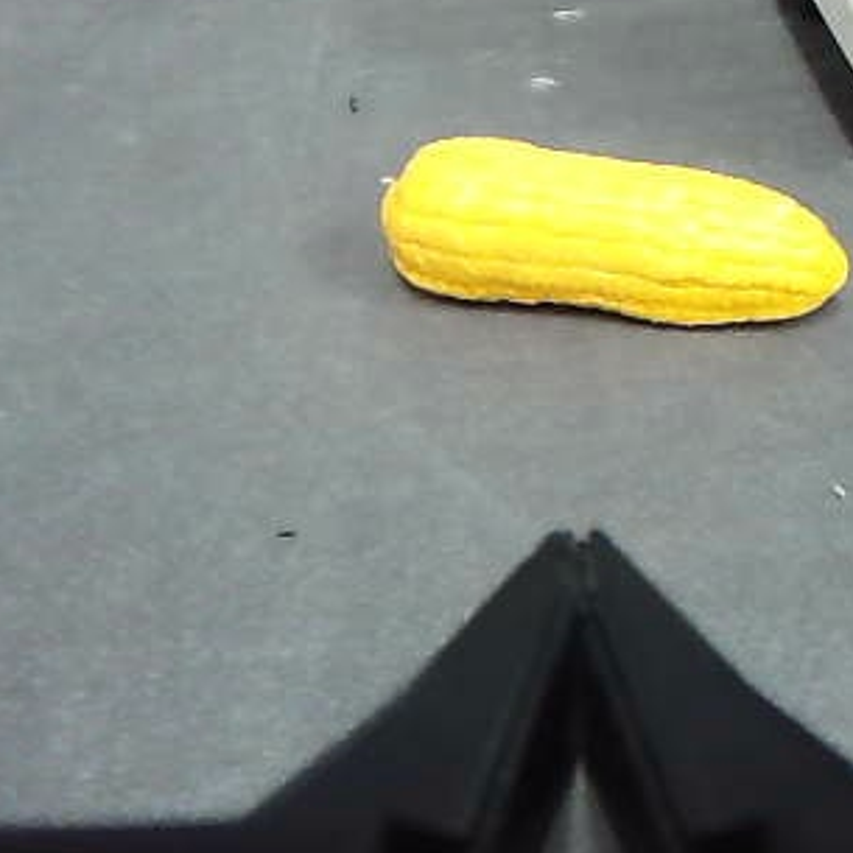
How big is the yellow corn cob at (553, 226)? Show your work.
Actual size: about 13.4 cm
Edges: (384, 206), (848, 263)
Size in the image = sqrt((848 - 384)^2 + (263 - 206)^2) = 467 px
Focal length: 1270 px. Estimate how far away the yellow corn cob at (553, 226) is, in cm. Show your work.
Distance from the camera = focal length * actual size / size in the image = 1270 * 13.4 / 467 = 36.4 cm
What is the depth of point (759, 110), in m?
0.485
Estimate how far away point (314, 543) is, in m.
0.296
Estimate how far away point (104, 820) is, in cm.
23.8
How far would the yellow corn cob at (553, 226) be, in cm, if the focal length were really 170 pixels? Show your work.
Distance from the camera = focal length * actual size / size in the image = 170 * 13.4 / 467 = 4.9 cm
